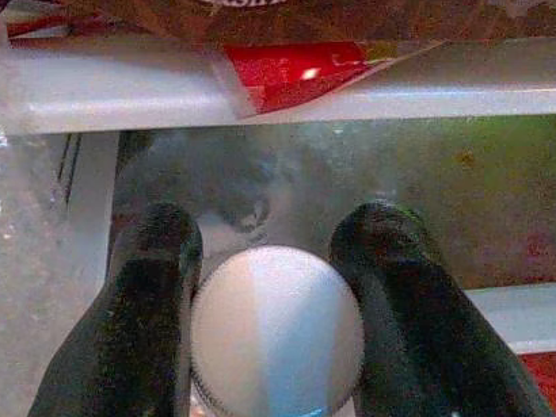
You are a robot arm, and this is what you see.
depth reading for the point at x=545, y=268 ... 37.4 centimeters
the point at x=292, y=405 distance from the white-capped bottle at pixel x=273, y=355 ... 0.7 centimeters
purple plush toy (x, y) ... not in this picture
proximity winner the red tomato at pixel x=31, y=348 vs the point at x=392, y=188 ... not in the image
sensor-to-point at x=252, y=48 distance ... 13.5 centimeters
